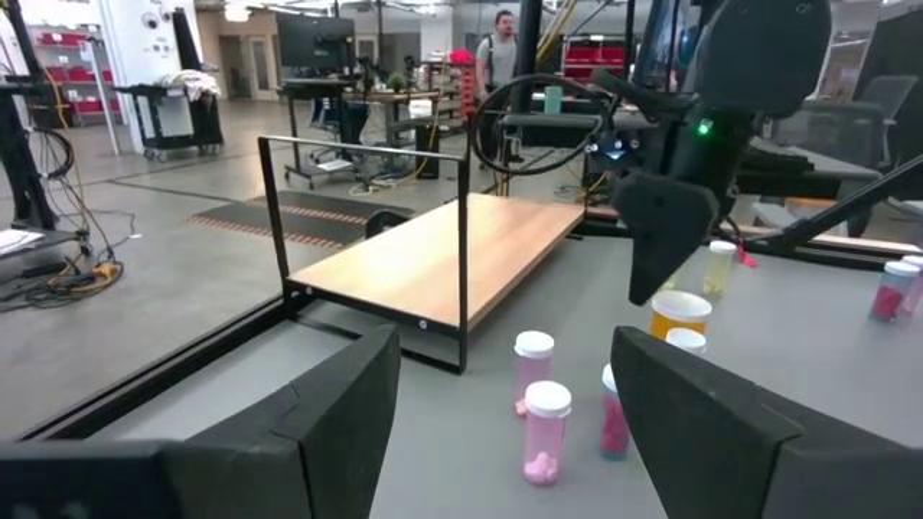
> How far would the fingers have to move in a straight line to touch the pink bottle at 545,394? Tell me briefly.
The fingertips are 182 millimeters from the pink bottle at 545,394.
